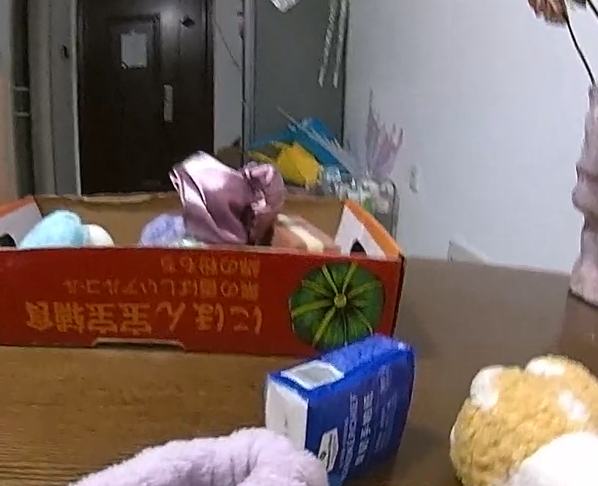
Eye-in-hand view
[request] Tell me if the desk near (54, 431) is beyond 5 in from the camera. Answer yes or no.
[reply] yes
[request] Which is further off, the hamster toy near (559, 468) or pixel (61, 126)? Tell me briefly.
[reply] Probably pixel (61, 126).
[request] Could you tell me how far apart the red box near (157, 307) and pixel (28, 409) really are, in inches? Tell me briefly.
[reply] Close to 4.0 in.
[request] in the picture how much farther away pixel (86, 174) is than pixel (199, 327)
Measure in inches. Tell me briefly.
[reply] Just about 169.5 in.
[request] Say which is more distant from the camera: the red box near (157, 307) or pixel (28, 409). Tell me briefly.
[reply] The red box near (157, 307) sits farther back.
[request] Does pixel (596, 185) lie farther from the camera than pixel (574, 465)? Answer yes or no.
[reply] yes
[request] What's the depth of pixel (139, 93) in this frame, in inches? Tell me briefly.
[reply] Approximately 179.2 in.
